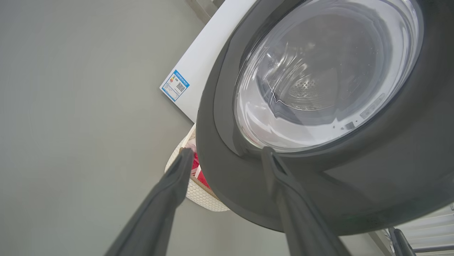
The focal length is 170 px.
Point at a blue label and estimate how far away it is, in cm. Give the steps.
Position in the image: (174, 85)
Edge pixels: (167, 79), (182, 93)
Span in pixels = √((182 − 167)² + (93 − 79)²) = 21 px
Real span ≈ 7.4 cm
Distance = focal length × real span / span in pixels = 170 × 7.4 / 21 = 59.9 cm
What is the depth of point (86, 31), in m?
0.593
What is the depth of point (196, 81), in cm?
60.2
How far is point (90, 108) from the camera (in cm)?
49.0
